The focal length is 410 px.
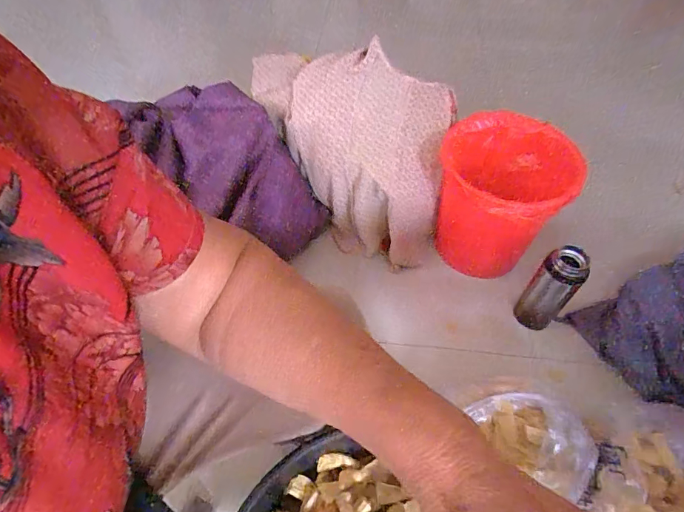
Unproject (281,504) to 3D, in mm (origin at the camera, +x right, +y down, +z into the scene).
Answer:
(-61, 251, 417)

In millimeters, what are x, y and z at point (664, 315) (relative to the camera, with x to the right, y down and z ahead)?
(588, 109, 755)

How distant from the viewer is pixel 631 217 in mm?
947

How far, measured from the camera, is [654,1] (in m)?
0.720

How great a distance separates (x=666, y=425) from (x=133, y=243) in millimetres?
881

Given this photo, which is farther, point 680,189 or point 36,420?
point 680,189

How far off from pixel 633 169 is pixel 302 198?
726mm

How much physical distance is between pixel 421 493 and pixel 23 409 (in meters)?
0.174

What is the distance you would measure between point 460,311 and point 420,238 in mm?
180

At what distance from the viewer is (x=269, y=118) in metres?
0.907

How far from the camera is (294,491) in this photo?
0.402 metres

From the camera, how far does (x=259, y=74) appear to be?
37.84 inches

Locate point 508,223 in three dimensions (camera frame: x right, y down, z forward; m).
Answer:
(0.350, -0.068, 0.869)

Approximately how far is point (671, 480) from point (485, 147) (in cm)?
63.8

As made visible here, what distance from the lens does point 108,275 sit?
0.208 meters

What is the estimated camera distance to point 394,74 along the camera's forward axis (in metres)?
0.891

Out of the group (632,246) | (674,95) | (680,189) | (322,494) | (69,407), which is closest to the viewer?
(69,407)

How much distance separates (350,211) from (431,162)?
214mm

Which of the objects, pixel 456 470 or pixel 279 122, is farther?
pixel 279 122

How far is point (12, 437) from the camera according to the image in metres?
0.171

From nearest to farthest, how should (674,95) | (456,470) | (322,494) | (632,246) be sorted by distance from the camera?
(456,470)
(322,494)
(674,95)
(632,246)

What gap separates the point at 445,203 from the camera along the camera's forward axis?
2.861 ft

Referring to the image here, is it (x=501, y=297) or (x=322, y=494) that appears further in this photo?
(x=501, y=297)
